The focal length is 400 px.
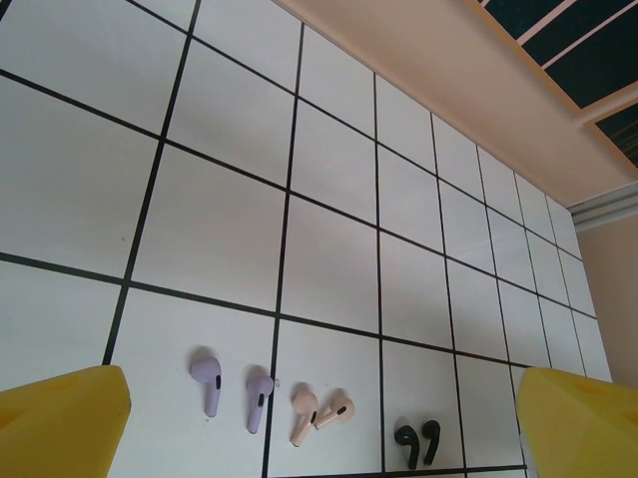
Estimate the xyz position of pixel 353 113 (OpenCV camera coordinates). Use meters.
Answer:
(0.035, -0.128, 0.402)

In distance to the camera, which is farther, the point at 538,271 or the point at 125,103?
the point at 538,271

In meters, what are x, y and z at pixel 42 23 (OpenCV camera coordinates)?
(-0.168, -0.131, 0.237)

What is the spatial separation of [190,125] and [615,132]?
0.606 metres

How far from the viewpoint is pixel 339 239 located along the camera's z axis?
13.13 inches

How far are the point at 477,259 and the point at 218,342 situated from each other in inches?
13.10

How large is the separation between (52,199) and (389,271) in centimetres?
26.0

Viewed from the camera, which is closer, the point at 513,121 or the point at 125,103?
the point at 125,103

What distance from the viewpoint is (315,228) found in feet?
1.049

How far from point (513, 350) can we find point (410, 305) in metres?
0.175

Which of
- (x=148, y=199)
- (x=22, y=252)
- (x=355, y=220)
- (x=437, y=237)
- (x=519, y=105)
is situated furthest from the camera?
(x=519, y=105)

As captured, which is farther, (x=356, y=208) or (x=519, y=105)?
(x=519, y=105)

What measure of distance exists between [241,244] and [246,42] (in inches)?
7.31

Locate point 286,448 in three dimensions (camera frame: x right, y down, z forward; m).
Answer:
(-0.021, 0.132, 0.246)

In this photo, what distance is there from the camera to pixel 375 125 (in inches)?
16.51

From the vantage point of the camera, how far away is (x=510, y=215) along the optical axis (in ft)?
1.820

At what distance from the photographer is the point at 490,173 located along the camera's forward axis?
55.8 centimetres

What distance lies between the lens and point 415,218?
0.410m

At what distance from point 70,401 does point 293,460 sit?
0.681ft

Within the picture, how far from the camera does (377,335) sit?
0.325 m

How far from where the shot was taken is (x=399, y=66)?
0.481 metres

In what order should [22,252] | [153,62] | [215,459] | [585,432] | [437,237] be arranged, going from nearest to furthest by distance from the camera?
[585,432]
[22,252]
[215,459]
[153,62]
[437,237]

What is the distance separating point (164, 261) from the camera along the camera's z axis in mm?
237
